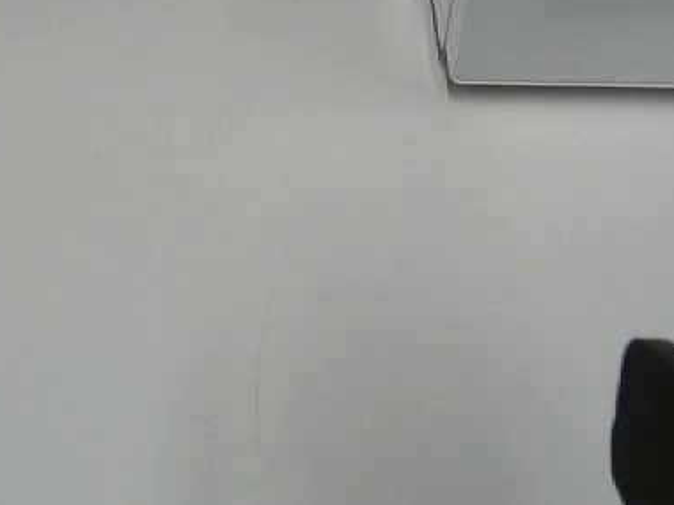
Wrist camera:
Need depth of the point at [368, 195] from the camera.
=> 18.9 inches
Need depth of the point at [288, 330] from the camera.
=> 16.7 inches
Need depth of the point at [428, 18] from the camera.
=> 22.8 inches
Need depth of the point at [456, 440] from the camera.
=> 15.6 inches
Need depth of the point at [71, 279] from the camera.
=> 17.1 inches
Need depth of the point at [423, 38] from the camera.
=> 22.4 inches
